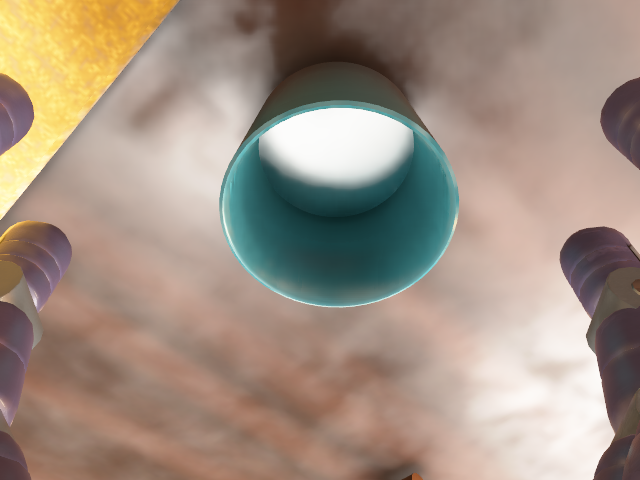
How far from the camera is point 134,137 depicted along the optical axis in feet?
0.68

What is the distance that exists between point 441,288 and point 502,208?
4.6 cm

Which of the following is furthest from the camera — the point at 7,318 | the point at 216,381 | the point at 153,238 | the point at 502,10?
the point at 216,381

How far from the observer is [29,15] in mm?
173

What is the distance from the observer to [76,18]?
6.82 inches

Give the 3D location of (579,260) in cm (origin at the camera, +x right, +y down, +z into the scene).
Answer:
(7.3, 0.6, 15.5)

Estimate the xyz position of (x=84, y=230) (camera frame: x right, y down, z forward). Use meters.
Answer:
(-0.099, -0.004, 0.231)

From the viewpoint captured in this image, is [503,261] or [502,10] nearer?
[502,10]

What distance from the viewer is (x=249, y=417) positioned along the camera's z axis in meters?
0.30

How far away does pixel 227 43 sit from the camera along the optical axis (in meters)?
0.19

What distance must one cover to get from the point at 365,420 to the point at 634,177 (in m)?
0.18

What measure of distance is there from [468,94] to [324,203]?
0.216 feet

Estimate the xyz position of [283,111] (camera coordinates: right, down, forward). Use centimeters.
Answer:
(-1.0, -3.4, 14.6)

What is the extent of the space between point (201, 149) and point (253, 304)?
7.8 centimetres

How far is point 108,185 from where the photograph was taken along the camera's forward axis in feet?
0.72

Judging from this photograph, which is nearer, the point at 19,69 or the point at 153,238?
the point at 19,69

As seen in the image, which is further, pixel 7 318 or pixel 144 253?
pixel 144 253

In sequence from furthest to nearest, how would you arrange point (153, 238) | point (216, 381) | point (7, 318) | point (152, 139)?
1. point (216, 381)
2. point (153, 238)
3. point (152, 139)
4. point (7, 318)

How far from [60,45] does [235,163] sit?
0.08 m

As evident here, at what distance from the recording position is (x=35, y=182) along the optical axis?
219mm

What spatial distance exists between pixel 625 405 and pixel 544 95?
0.399 feet

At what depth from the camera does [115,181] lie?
0.22 meters

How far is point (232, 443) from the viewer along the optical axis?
1.013 ft
